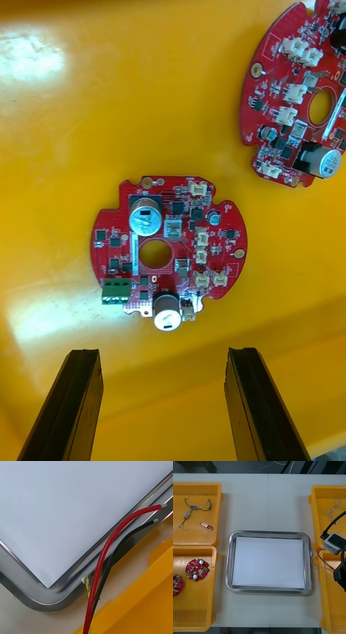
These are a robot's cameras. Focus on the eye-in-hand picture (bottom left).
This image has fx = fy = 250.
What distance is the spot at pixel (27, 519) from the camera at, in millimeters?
Roughly 266 mm from the viewpoint.
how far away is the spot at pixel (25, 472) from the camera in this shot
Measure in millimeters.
It's roughly 260 mm from the lens.
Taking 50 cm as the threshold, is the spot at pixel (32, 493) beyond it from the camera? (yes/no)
no
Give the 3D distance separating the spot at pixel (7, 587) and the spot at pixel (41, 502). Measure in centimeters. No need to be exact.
About 9 cm, straight-line.
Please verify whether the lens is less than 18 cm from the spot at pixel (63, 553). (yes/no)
no
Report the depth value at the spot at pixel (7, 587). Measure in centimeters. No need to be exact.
Roughly 25 cm.
